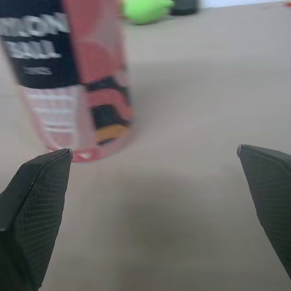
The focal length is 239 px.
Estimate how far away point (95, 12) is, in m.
0.12
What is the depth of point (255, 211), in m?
0.10
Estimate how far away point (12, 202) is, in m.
0.06
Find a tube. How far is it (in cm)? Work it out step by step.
Pixel: (78, 79)
Edges: (18, 83), (126, 70)
Size in pixels = sqrt((126 - 18)**2 + (83 - 70)**2) = 109 px
Real size ~ 6.4 cm
Distance = focal length * real size / size in pixels = 239 * 6.4 / 109 = 14.0 cm
